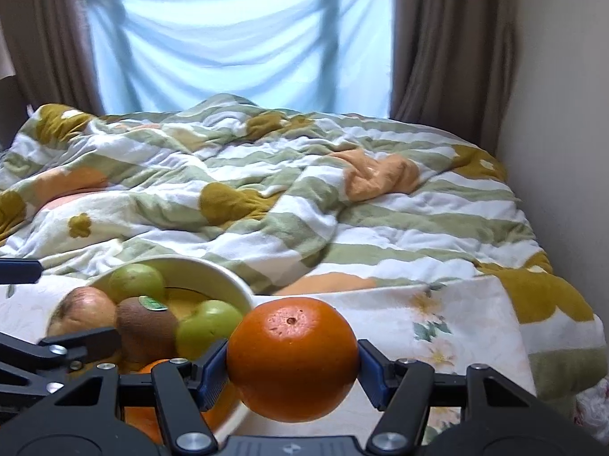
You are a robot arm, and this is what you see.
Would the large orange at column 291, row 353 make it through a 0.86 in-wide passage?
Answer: No.
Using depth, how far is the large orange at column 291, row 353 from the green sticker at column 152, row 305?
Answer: Close to 5.8 in.
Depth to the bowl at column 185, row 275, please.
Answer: 11.3 in or so.
